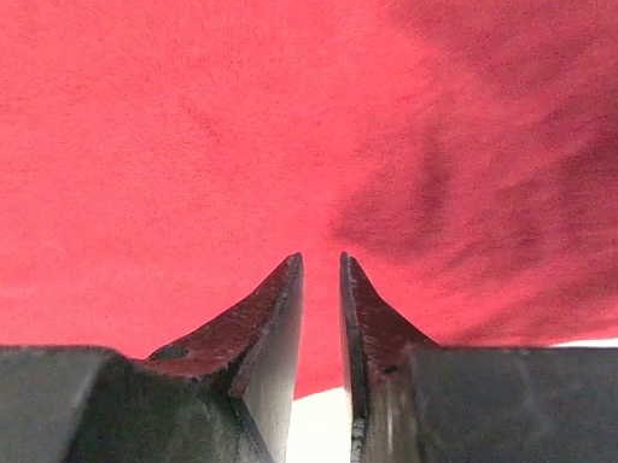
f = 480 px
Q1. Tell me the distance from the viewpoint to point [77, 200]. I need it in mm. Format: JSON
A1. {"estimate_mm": 173}

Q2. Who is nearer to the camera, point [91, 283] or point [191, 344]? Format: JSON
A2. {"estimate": "point [191, 344]"}

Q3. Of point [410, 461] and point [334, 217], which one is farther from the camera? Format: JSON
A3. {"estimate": "point [334, 217]"}

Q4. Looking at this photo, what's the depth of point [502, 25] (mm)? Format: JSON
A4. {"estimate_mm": 121}

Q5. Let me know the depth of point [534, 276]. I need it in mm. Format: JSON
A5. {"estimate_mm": 181}

